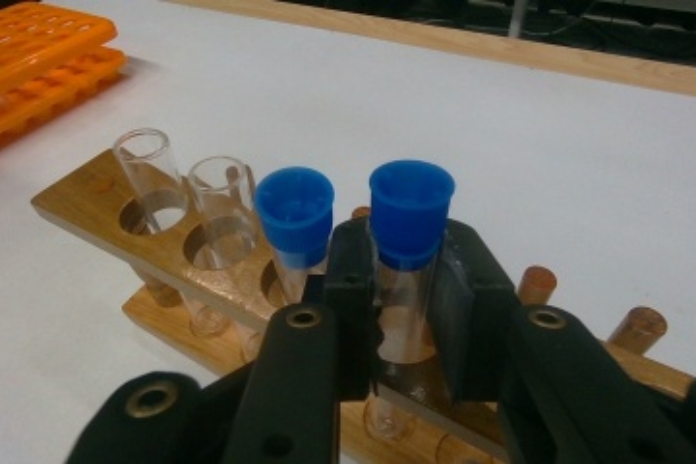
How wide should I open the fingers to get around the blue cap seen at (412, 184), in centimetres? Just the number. 1.3
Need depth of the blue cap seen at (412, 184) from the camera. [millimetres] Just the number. 73
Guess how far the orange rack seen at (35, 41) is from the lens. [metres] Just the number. 0.334
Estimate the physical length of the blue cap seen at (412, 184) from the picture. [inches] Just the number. 0.8
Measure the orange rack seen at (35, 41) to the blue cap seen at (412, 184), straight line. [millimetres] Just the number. 401
